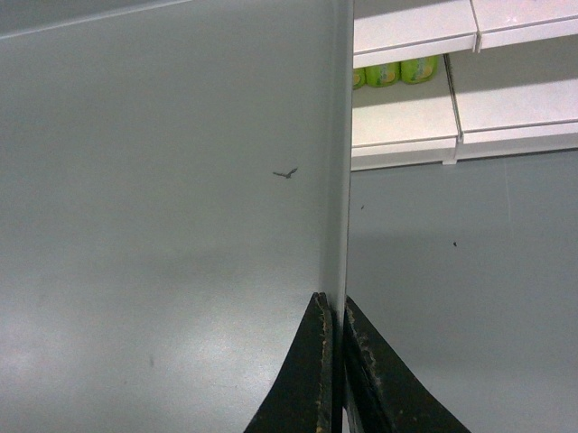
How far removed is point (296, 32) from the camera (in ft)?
0.49

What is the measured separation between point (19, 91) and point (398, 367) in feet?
0.71

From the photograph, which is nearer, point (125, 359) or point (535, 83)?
point (125, 359)

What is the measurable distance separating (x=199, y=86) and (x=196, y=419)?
0.12 metres

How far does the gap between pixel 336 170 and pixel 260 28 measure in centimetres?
8.1

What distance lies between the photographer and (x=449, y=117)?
0.95m

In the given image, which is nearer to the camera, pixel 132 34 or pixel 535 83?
pixel 132 34

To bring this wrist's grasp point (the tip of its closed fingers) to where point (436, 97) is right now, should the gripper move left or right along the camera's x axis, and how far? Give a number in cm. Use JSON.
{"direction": "right", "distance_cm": 37.4}

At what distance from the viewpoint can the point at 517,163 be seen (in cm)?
98.8

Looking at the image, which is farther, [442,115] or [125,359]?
[442,115]

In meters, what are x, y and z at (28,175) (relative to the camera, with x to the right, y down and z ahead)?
(-0.117, -0.021, 0.157)

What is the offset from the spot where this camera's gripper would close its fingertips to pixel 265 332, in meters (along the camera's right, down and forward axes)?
(-0.018, 0.010, 0.007)

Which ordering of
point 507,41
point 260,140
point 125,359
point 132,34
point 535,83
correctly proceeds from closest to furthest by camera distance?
1. point 125,359
2. point 260,140
3. point 132,34
4. point 507,41
5. point 535,83

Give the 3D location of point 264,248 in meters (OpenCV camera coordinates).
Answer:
(-0.010, 0.008, 0.118)

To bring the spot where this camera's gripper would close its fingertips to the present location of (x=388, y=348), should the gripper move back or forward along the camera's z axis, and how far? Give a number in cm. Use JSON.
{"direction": "back", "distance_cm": 2.5}

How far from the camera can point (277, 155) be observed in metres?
0.13

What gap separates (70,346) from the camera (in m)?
0.12

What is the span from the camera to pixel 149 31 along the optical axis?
0.561 feet

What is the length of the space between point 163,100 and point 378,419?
14.4 centimetres

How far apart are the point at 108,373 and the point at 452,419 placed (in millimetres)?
102

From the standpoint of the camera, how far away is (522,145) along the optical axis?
3.126 ft

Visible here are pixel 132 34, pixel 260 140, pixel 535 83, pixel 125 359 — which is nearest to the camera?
pixel 125 359

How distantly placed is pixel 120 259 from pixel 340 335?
0.280 ft

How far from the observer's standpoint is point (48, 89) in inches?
6.90

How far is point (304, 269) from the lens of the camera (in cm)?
11.2

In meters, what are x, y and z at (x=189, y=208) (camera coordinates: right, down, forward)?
(-0.039, -0.005, 0.130)

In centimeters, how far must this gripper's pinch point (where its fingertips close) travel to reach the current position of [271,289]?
2.0
